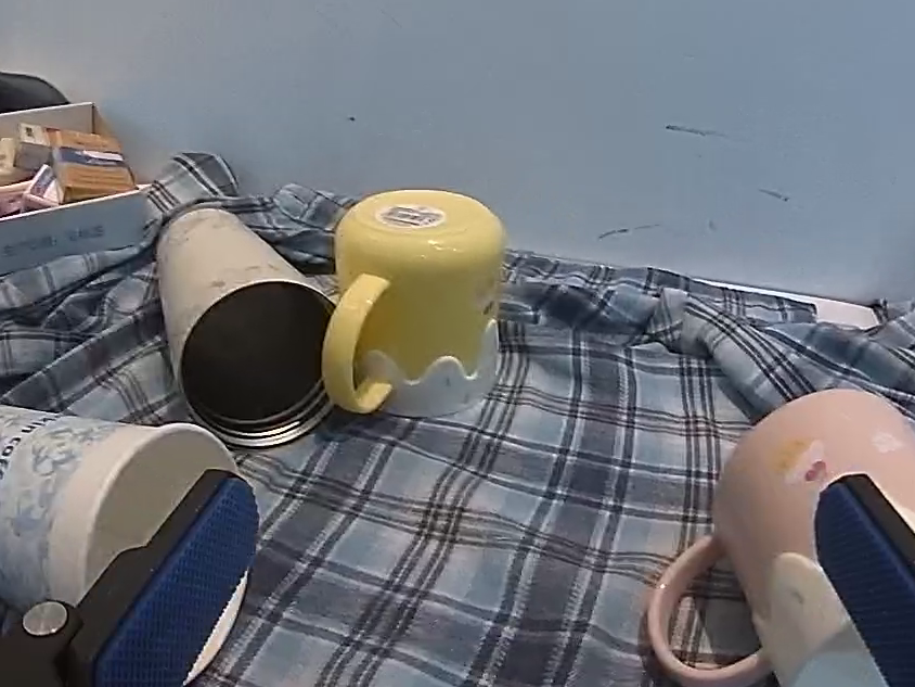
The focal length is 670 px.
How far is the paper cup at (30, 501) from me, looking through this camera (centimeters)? 14.1 centimeters
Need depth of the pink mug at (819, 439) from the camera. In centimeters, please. 19.8 centimeters
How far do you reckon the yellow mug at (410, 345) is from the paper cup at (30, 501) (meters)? 0.186 meters
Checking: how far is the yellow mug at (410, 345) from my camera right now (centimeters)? 30.4 centimeters
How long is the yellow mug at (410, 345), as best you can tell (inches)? 4.4 inches
